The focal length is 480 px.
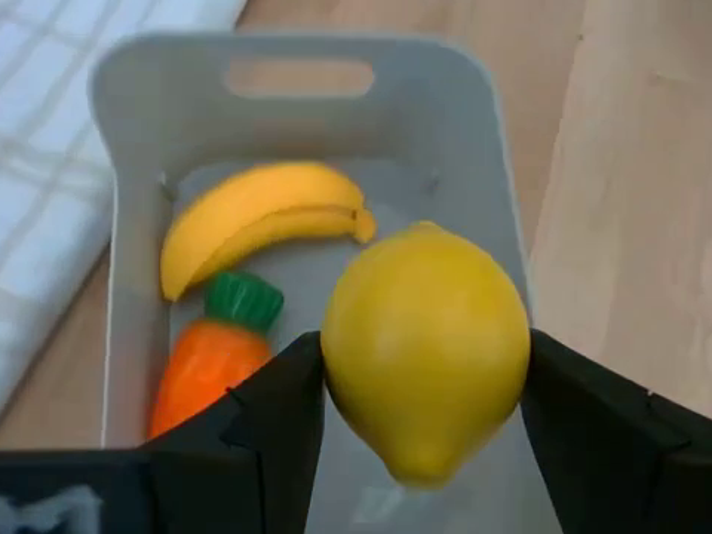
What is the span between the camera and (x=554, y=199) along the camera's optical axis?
252mm

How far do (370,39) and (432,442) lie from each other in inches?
5.62

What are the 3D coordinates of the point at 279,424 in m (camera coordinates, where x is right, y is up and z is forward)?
(-0.011, -0.022, 0.067)

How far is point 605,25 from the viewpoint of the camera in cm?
29.0

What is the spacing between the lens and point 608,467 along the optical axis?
0.219 ft

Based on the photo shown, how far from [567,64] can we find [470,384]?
0.265 meters

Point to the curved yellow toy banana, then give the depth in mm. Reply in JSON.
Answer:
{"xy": [257, 221], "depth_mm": 196}

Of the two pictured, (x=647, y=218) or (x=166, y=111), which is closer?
(x=166, y=111)

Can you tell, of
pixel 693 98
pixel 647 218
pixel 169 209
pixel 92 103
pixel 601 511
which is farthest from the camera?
pixel 693 98

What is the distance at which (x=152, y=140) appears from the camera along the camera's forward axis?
0.627 feet

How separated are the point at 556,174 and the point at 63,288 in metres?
0.242

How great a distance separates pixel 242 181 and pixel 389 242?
0.116 meters

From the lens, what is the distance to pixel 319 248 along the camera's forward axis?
22.6 cm

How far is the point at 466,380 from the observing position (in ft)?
0.264

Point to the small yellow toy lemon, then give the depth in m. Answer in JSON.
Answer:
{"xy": [427, 344], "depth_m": 0.081}

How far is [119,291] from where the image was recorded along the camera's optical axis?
0.166 metres

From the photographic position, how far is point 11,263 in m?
0.186

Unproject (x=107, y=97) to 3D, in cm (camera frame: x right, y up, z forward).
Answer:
(-8.2, 5.6, 16.0)

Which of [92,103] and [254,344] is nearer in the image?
[92,103]
